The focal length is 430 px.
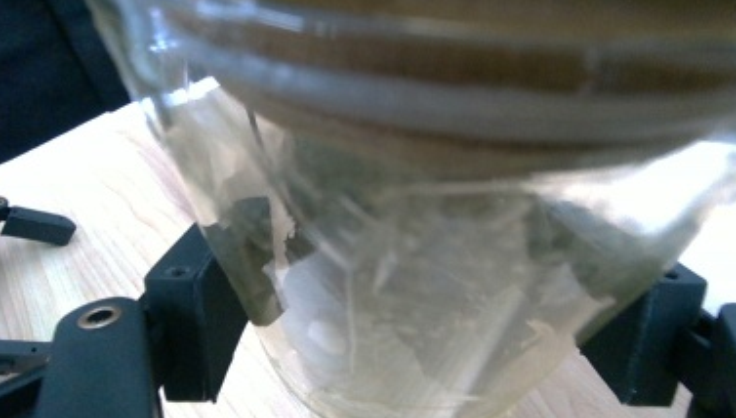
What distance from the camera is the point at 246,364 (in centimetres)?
25.4

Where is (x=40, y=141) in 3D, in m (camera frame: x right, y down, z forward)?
(-0.797, -0.164, 1.005)

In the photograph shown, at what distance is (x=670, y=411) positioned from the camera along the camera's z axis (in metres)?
0.23

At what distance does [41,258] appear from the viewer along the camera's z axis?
30.5 cm

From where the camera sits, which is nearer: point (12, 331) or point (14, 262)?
point (12, 331)

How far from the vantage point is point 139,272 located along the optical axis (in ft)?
0.97

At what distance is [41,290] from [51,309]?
20 millimetres

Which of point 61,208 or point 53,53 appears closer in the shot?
point 61,208

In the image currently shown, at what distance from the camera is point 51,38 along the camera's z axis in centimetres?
91.4

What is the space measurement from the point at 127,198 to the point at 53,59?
0.86 m

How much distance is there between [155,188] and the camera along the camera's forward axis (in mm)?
345

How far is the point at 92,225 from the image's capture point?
1.059 ft

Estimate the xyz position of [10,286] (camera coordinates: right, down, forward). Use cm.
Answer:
(-25.0, 5.4, 29.1)

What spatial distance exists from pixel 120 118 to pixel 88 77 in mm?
779

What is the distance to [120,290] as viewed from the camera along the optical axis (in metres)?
0.29

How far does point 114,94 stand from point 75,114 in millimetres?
103

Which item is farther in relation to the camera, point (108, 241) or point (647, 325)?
point (108, 241)

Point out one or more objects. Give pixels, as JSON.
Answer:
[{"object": "clear glass jar", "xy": [407, 249]}]
